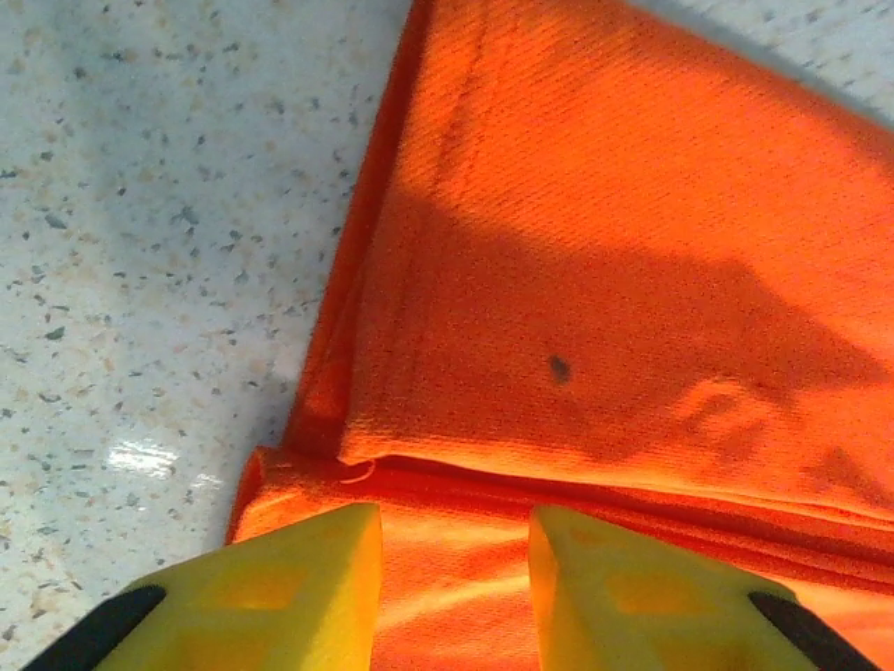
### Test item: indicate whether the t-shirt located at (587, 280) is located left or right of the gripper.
right

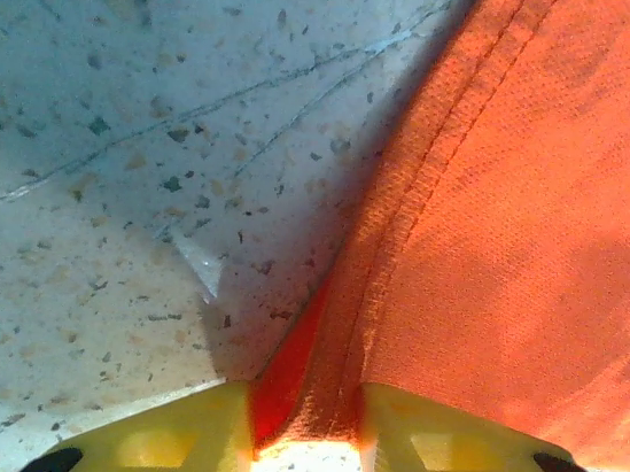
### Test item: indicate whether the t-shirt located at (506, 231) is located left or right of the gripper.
right

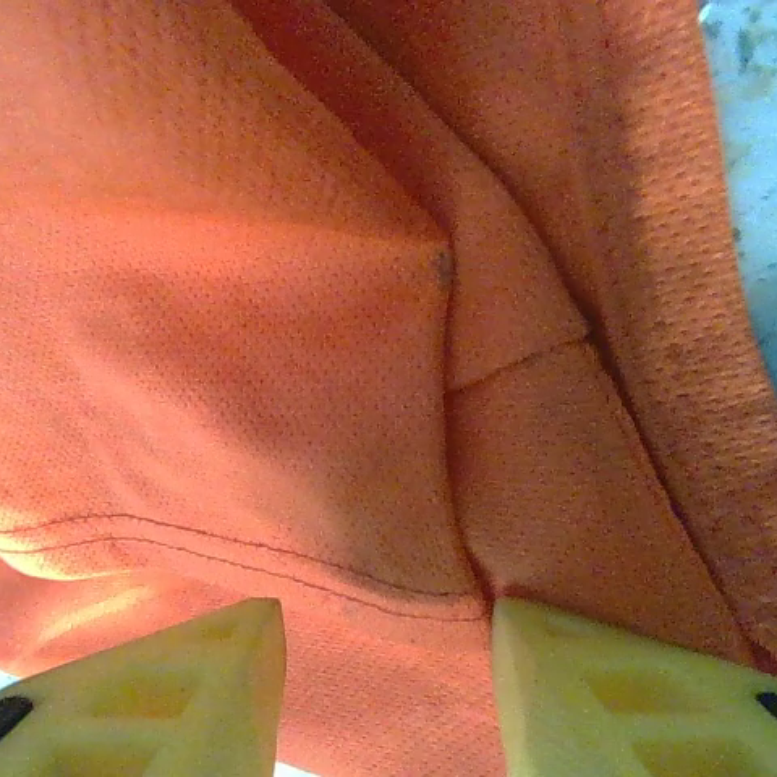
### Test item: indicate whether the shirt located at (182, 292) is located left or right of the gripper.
left

